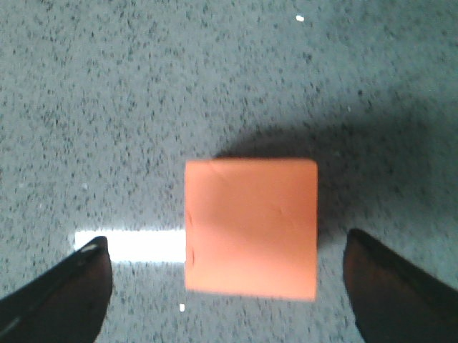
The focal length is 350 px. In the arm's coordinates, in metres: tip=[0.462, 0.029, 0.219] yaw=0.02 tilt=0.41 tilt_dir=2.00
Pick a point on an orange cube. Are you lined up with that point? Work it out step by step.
Orange cube: at (250, 210)
Spot straight below the gripper: (252, 233)
Offset right in the picture ≈ 0.000 m
Offset up in the picture ≈ 0.011 m
Picture right, in the arm's axes = (cos(yaw), sin(yaw)) = (cos(0.02), sin(0.02)) = (1.000, 0.020)
Picture up, in the arm's axes = (-sin(yaw), cos(yaw)) = (-0.020, 1.000)
Move = offset right × picture right + offset up × picture up = 0.000 × (1.000, 0.020) + 0.011 × (-0.020, 1.000) = (0.000, 0.011) m
Goal = tip + move = (0.462, 0.029) + (0.000, 0.011) = (0.462, 0.040) m
Length of the move = √(0.000² + 0.011²) = 0.011 m
Lined up (within 0.02 m)? 0.011 < 0.02, so yes
